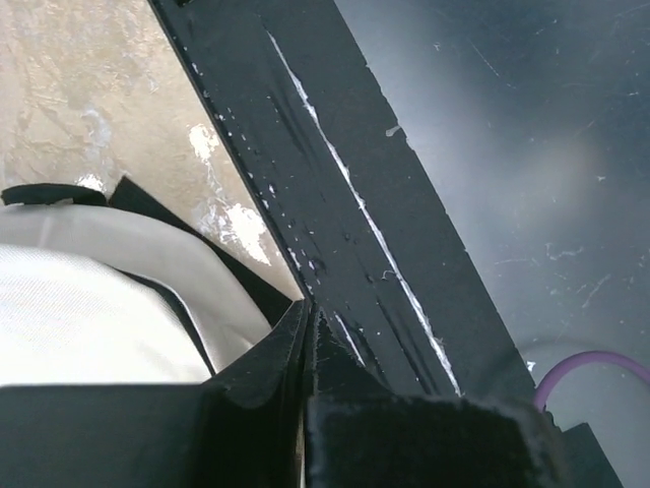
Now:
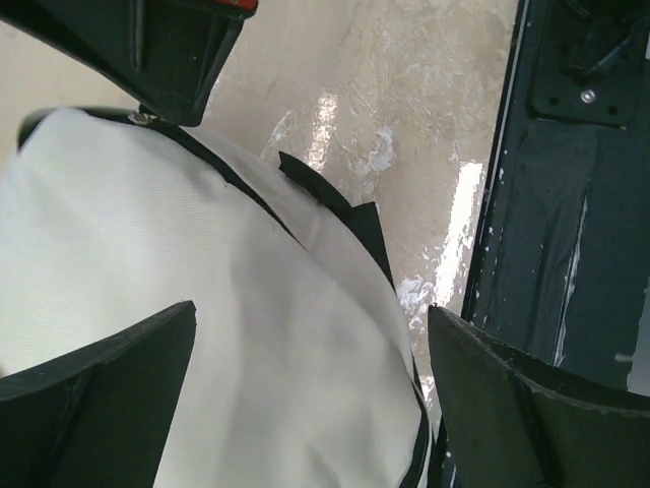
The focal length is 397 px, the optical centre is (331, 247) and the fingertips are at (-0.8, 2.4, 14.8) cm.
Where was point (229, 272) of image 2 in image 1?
out of view
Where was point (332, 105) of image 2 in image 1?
[31, 122]
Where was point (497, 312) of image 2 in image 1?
[276, 176]
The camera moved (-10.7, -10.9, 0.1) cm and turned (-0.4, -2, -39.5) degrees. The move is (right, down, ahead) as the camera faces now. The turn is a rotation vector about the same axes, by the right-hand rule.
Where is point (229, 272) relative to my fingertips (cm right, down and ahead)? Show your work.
Match in image 1: out of view, so can't triangulate
Estimated depth ≈ 17.8 cm
Right of the camera = (x - centre x) * depth / focal length = (229 - 331) * 17.8 / 397 = -4.6 cm
Down from the camera = (y - centre y) * depth / focal length = (272 - 247) * 17.8 / 397 = 1.1 cm
From the fingertips = (right, down, depth) - fingertips = (-4.6, 1.1, 17.8) - (-0.8, 2.4, 14.8) = (-3.8, -1.3, 3.0) cm
Between the fingers? no
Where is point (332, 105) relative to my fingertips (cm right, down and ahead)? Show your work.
Match in image 1: (31, 122)
Lens distortion: small
Corrected for the turn = (31, 122) rotated by (0.4, 2, 39.5) degrees = (195, -34)
Shift in y = -34 - 105 = -139 px
Pixels from centre = -34 - 247 = -281 px
Depth = (focal length * move down - pixels from centre * move ahead) / shift = (397 * (-10.9) - (-281) * 0.1) / (-139) = (-4327.3 - (-28.1)) / (-139) = -4299.2 / (-139) = 30.9 cm
Right of the camera = (x - centre x) * depth / focal length = (332 - 331) * 30.9 / 397 = 0.1 cm
Down from the camera = (y - centre y) * depth / focal length = (105 - 247) * 30.9 / 397 = -11.1 cm
From the fingertips = (right, down, depth) - fingertips = (0.1, -11.1, 30.9) - (-0.8, 2.4, 14.8) = (0.9, -13.5, 16.1) cm
Between the fingers? no
